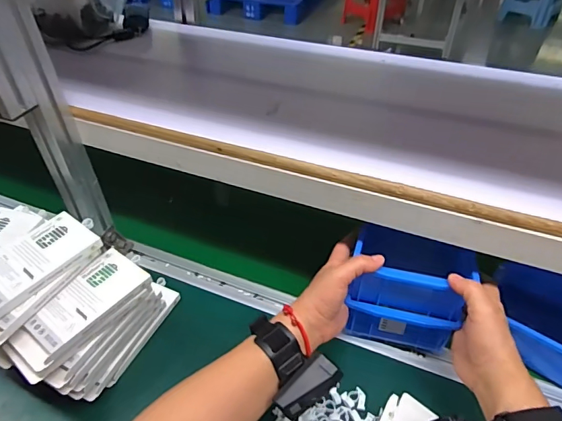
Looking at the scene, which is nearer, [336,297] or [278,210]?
[336,297]

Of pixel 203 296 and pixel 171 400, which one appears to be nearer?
pixel 171 400

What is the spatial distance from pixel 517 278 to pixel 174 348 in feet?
1.489

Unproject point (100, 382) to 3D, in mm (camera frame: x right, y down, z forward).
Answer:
(-212, 202, 473)

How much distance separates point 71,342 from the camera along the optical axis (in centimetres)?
42.9

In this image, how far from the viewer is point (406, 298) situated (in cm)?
50.1

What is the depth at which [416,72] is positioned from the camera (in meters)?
0.666

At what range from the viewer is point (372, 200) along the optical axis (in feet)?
1.840

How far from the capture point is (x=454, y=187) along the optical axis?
67.2 cm

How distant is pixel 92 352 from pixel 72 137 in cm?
27.8

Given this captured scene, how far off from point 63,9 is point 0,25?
28.3 cm

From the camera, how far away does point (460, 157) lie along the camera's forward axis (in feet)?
2.180

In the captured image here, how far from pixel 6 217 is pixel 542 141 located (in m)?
0.699

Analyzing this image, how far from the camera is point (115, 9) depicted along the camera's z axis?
2.445ft

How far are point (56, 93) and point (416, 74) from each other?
49.1 centimetres

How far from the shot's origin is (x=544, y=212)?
23.04 inches

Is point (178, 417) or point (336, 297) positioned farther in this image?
point (336, 297)

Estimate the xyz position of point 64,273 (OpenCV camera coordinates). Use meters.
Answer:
(-0.244, 0.072, 0.467)

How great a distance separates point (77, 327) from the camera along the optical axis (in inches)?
17.13

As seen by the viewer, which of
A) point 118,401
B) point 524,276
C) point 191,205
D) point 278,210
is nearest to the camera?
point 118,401

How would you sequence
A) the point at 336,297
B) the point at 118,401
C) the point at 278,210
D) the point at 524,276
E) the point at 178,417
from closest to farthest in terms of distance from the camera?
1. the point at 178,417
2. the point at 336,297
3. the point at 118,401
4. the point at 524,276
5. the point at 278,210

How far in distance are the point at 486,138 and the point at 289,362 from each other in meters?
0.429

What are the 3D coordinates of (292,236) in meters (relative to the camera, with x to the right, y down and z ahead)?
(0.022, 0.062, 0.941)
